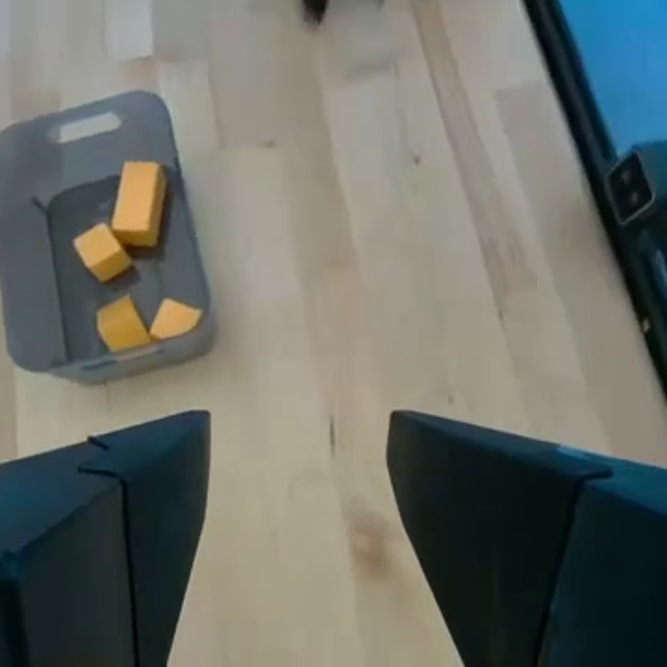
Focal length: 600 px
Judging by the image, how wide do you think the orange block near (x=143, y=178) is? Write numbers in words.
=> four centimetres
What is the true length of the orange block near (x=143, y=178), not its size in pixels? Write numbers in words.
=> seven centimetres
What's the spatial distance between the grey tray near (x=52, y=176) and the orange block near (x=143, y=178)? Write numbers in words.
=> nine centimetres
